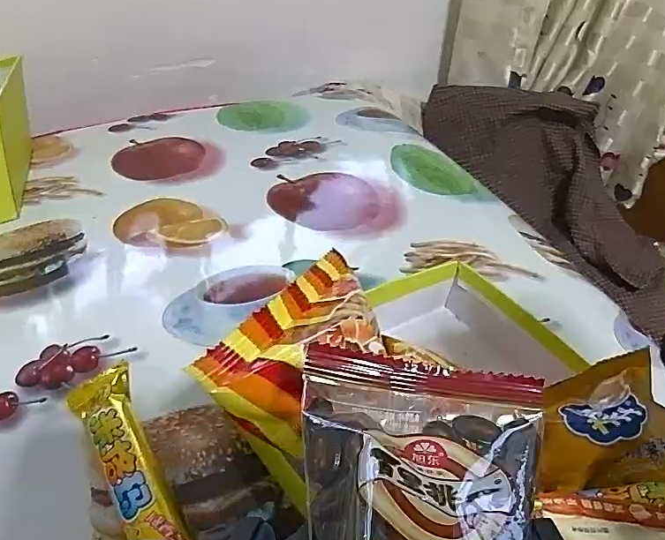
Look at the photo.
Query: How far off is the surface at (x=441, y=435) from whoever took this picture?
Result: roughly 12.4 cm
Query: is the surface at (x=136, y=394) closer than 11 cm to the camera
Reply YES or NO.
Result: NO
Query: Which is nearest the camera out of the surface at (x=369, y=4) and the surface at (x=5, y=24)?
Result: the surface at (x=5, y=24)
